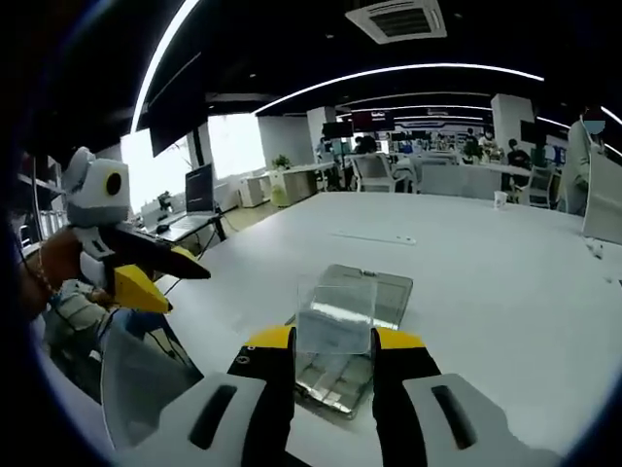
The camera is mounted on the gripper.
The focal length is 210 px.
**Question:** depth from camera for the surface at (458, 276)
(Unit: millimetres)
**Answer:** 399 millimetres.

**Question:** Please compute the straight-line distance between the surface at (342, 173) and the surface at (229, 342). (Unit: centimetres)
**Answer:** 458.6 centimetres.

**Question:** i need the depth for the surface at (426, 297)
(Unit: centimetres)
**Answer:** 36.9 centimetres.

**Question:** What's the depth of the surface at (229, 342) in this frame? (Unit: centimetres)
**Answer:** 32.6 centimetres.

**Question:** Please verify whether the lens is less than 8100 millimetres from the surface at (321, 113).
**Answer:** Yes.

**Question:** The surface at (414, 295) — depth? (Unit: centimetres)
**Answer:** 38.2 centimetres.

